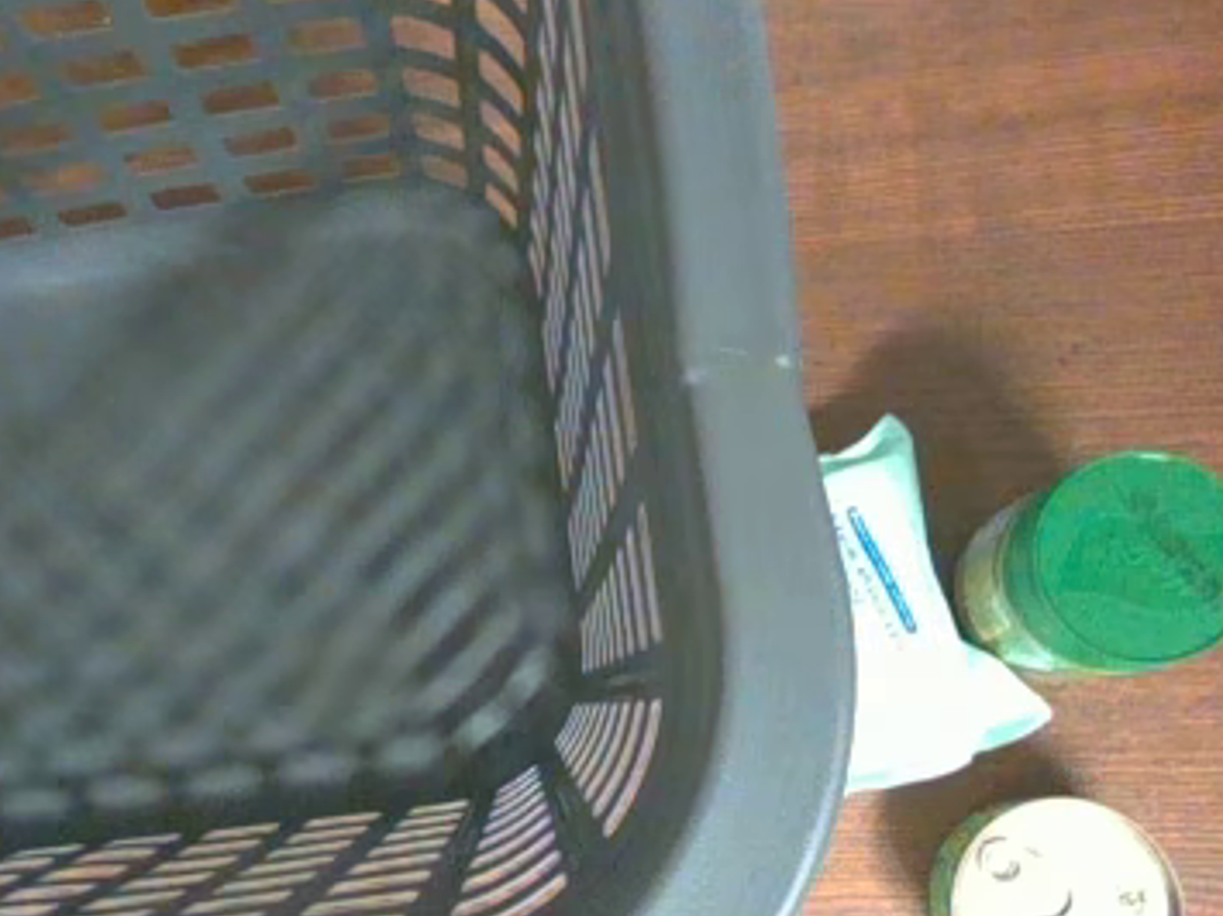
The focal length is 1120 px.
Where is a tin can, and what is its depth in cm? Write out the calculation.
Location: (1055, 890)
Endpoints: (931, 909), (1179, 909)
Size in pixels = 1179 - 931 = 248 px
Physical size ≈ 7.9 cm
Depth = focal length · physical size / size in pixels = 1120 · 7.9 / 248 = 35.7 cm
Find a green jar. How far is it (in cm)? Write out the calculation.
Location: (1107, 573)
Endpoints: (1107, 459), (1107, 673)
Size in pixels = 673 - 459 = 214 px
Physical size ≈ 6.5 cm
Depth = focal length · physical size / size in pixels = 1120 · 6.5 / 214 = 34.0 cm
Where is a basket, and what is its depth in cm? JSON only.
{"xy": [122, 594], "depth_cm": 42.6}
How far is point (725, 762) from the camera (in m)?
0.146
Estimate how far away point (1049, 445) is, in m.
0.423
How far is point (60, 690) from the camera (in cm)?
42.4
